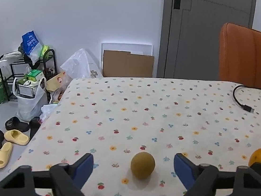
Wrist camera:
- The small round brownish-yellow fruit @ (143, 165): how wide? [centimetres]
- 2.6 centimetres.
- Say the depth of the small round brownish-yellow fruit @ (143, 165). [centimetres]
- 17.3 centimetres.
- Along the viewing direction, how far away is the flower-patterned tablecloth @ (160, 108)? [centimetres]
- 29.1 centimetres.
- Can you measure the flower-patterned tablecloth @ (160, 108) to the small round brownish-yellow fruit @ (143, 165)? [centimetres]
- 13.8 centimetres.
